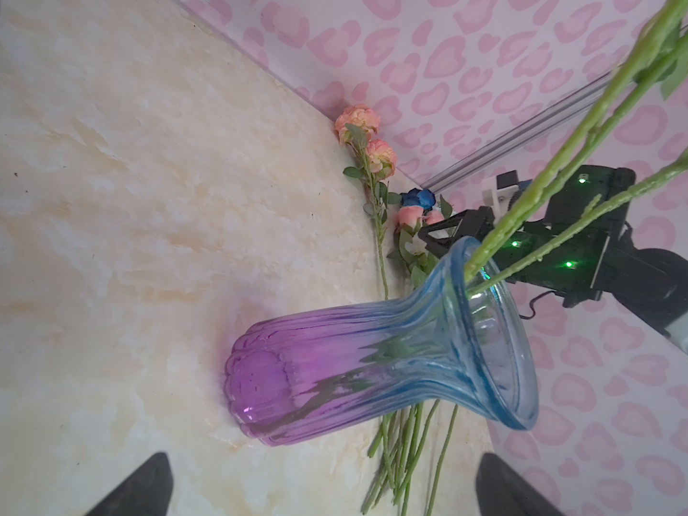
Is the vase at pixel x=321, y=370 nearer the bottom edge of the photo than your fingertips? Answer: no
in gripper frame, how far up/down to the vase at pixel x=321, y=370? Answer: down: 0.060 meters
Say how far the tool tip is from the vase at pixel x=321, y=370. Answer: about 0.128 meters
